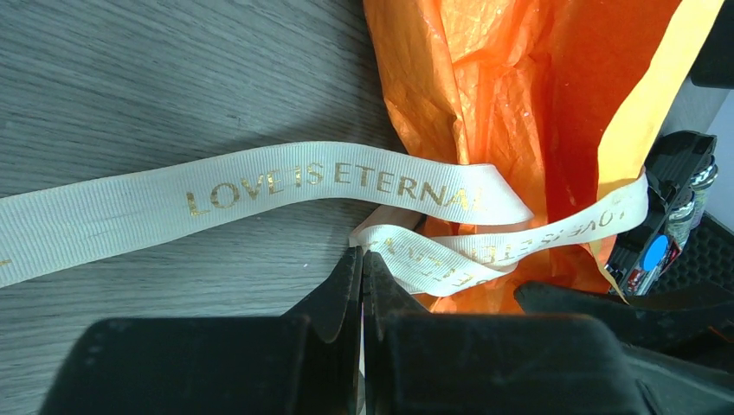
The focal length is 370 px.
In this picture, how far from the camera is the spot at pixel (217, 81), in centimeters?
11.7
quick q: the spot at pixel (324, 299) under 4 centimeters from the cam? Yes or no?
no
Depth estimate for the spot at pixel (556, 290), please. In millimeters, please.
194
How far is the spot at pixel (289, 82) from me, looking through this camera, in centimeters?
13.2
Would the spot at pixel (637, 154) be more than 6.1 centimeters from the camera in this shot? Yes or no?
yes
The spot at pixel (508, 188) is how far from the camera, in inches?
5.7
